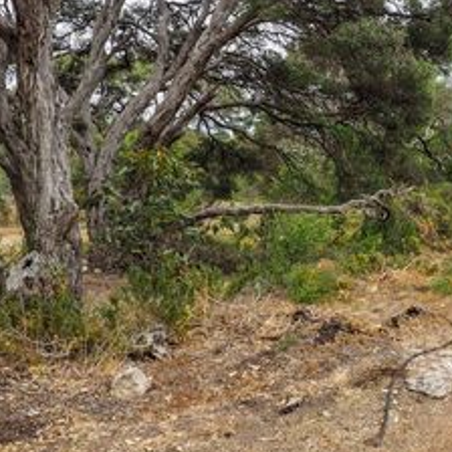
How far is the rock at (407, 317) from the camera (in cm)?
710.9
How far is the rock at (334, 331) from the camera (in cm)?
651.2
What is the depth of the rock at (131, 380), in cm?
533.2
